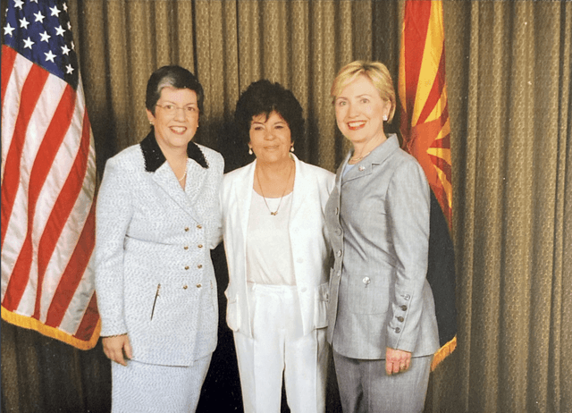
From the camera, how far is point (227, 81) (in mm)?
1956

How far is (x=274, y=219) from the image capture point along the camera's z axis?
164cm

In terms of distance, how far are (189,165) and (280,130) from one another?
0.37 meters

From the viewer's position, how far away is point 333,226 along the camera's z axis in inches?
58.3

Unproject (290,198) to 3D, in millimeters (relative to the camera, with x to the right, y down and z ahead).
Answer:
(15, -29, 1659)

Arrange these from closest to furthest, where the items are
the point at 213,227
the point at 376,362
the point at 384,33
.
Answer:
the point at 376,362 → the point at 213,227 → the point at 384,33

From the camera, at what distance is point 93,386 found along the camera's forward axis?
6.65 feet

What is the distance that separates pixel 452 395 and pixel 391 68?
156cm

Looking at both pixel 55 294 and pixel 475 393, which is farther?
pixel 475 393

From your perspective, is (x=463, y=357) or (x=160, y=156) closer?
(x=160, y=156)

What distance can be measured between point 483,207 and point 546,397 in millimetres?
944

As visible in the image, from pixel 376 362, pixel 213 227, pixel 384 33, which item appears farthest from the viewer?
pixel 384 33

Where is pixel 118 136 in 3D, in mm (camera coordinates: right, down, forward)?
(-738, -309, 1938)

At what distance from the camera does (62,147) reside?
1.70 meters

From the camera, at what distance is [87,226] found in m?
1.76

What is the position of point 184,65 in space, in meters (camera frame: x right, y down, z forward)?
(-0.44, -0.61, 1.92)

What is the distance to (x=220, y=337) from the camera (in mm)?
2002

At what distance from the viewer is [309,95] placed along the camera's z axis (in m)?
1.99

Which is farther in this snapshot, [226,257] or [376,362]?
[226,257]

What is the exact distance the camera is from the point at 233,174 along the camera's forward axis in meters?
1.71

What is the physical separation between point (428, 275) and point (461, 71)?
104 cm

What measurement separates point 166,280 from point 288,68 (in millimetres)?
1068

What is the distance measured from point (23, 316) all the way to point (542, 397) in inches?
90.2
